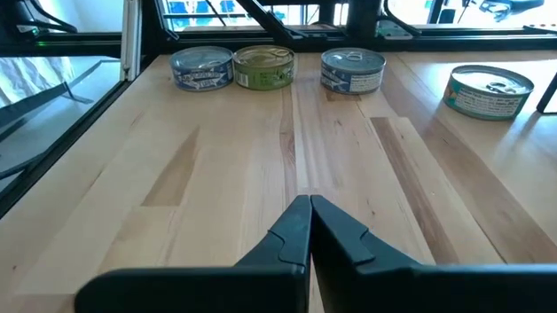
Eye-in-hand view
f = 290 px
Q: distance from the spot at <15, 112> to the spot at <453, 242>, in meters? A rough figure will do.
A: That's roughly 2.48m.
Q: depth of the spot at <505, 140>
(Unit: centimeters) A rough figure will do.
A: Approximately 29cm.
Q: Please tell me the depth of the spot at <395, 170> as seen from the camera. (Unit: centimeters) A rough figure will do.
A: It's roughly 26cm from the lens.
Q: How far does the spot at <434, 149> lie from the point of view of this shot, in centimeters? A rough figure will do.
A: Around 28cm.
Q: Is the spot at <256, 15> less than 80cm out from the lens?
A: Yes.
